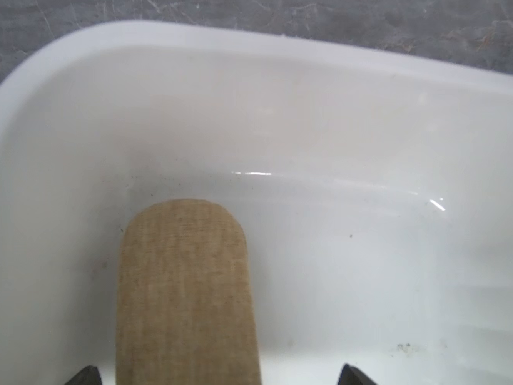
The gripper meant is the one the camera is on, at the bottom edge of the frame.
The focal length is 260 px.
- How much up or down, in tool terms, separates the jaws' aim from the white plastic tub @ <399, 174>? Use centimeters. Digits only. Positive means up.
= +4.7
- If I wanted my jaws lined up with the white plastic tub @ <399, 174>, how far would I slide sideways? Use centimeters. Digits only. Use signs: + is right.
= +10.3
